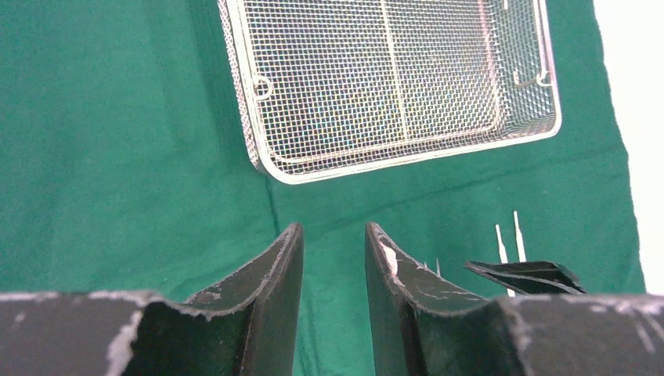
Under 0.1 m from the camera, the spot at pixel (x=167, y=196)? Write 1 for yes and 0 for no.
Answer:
0
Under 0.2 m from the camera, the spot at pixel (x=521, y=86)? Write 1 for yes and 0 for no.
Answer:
0
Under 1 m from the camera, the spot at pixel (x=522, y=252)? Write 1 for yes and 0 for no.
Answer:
1
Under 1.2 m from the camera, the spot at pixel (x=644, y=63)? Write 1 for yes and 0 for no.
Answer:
1
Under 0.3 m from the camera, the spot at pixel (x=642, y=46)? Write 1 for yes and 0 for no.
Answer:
0
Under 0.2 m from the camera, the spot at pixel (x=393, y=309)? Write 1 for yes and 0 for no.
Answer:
1
